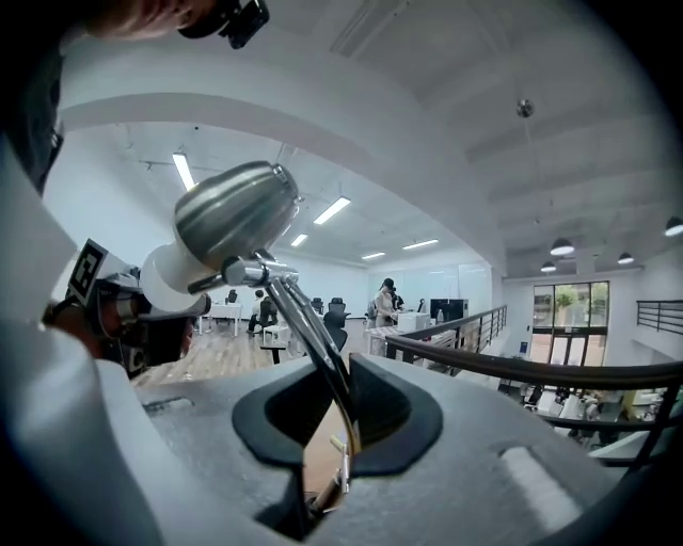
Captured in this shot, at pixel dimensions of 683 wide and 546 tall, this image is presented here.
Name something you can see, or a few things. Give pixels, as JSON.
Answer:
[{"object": "thin metal stem", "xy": [310, 319]}]

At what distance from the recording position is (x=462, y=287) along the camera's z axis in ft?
13.94

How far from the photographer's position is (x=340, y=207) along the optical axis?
276.2 centimetres

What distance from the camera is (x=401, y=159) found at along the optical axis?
3.360 ft

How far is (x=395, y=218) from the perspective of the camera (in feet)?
14.99

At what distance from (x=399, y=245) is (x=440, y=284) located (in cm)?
212.8

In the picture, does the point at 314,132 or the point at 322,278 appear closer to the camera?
the point at 314,132

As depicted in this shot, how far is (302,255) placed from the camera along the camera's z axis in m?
5.62

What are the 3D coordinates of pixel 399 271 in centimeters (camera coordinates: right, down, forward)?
(220.2, -7.8, 600.1)

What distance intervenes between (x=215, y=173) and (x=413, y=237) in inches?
233.89

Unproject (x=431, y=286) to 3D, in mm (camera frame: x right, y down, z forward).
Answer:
(3022, 438, 5045)

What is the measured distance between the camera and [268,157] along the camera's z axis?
7.255ft

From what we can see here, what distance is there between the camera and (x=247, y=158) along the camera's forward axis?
2164 millimetres

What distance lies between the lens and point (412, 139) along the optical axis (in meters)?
1.15

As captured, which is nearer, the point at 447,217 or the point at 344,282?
the point at 447,217

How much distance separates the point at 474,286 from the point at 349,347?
3.99m

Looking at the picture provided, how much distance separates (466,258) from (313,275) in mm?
5149

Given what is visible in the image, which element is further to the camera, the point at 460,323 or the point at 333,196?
the point at 333,196
